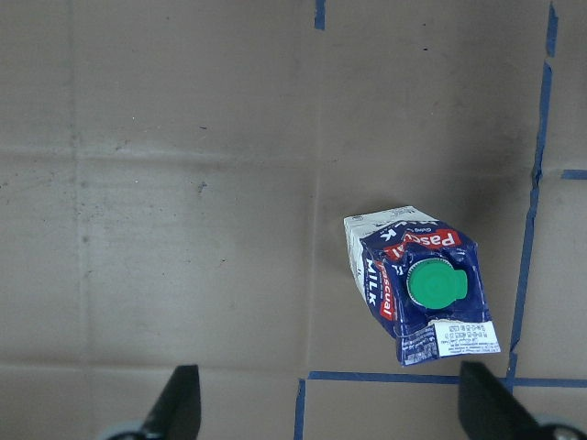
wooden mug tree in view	False.
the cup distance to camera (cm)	Can't see any cup.
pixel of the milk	<418, 285>
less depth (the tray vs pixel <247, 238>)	Tray not found.
